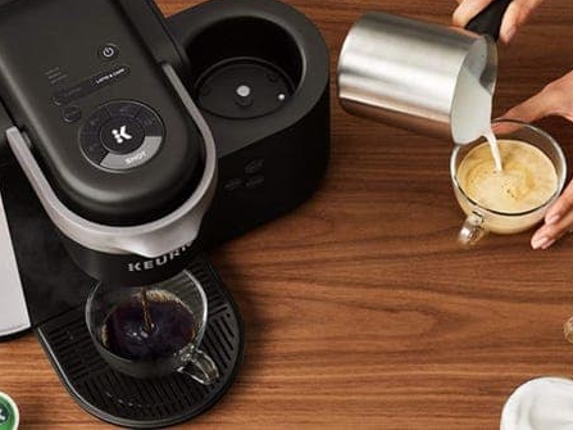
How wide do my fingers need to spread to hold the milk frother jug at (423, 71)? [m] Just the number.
0.08
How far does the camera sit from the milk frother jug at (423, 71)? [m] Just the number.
1.35
